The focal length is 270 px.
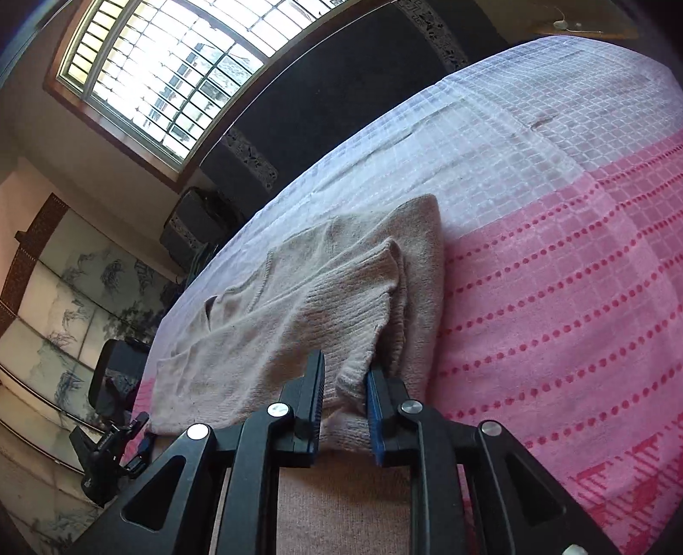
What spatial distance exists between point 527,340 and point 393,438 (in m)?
0.066

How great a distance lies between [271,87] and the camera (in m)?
0.892

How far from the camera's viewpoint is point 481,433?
0.193 feet

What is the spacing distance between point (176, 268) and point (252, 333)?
2.173 meters

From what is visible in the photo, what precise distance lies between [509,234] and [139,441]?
533 millimetres

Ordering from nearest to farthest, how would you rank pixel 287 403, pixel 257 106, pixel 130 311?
pixel 287 403 → pixel 257 106 → pixel 130 311

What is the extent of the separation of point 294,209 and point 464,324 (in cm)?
27.6

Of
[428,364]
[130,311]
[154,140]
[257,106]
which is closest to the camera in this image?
[428,364]

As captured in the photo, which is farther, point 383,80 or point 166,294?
point 166,294

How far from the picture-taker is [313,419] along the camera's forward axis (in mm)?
72

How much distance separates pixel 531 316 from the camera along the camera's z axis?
0.089 metres

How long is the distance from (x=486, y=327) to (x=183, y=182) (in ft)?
5.926

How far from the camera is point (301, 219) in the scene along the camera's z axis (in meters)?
0.303

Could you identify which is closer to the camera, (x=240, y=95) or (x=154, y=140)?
(x=240, y=95)

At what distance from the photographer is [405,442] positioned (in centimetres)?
6.4

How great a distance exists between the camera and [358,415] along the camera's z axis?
0.093m

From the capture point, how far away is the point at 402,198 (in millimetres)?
192

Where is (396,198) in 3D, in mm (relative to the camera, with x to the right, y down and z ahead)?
(43, -61, 197)

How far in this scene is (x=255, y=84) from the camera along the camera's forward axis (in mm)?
1001

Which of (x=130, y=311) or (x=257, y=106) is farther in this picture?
(x=130, y=311)

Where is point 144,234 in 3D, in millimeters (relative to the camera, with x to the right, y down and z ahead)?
(-1596, -376, 1695)

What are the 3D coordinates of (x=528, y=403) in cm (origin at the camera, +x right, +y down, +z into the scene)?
(6.9, 4.6, 7.2)

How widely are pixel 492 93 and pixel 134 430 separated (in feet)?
2.036
